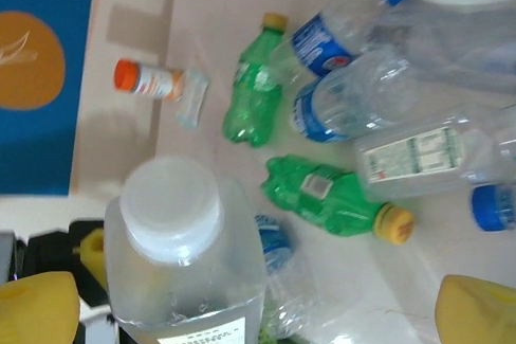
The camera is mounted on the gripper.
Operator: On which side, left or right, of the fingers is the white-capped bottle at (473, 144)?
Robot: My answer: right.
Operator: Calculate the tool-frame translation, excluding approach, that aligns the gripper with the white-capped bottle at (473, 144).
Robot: You'd move 14.8 cm to the right and 5.4 cm down.
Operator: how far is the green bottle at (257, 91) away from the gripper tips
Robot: My estimate: 39.2 cm.
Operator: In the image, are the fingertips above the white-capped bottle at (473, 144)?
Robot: No.
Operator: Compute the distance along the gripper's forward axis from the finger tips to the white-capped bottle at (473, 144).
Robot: 18.5 cm more.
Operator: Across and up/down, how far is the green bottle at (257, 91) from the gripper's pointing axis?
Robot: The alignment correction needed for the green bottle at (257, 91) in the gripper's own frame is 0.1 cm to the right and 8.7 cm down.
